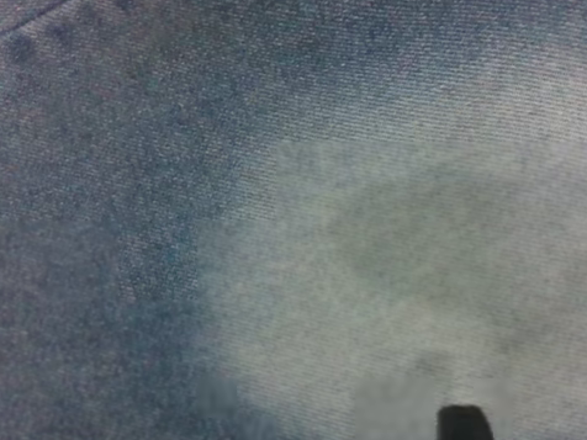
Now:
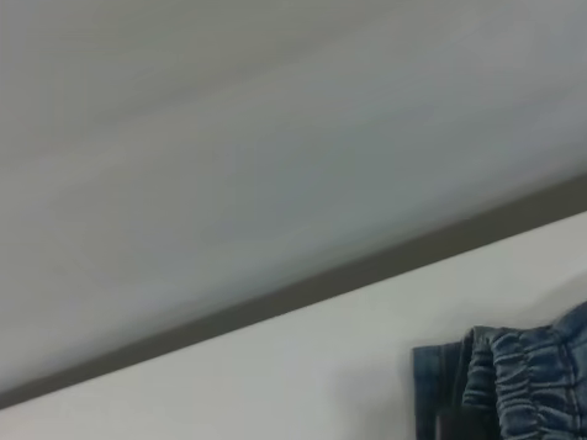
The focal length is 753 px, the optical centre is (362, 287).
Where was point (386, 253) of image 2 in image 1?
out of view
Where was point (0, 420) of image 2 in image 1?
out of view
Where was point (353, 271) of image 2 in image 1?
out of view
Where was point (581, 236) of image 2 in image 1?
out of view
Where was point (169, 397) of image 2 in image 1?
out of view
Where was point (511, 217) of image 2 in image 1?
out of view
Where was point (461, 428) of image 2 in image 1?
on the gripper
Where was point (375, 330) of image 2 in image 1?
out of view
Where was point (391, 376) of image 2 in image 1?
out of view
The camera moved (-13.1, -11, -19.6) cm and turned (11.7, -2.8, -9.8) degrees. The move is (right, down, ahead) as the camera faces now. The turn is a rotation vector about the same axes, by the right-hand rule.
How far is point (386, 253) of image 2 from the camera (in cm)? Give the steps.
Same point in image 1: out of view, so can't triangulate
Depth by eye ≈ 47.1 cm
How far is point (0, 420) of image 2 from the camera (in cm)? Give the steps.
Same point in image 1: out of view, so can't triangulate
Depth by eye ≈ 44.4 cm
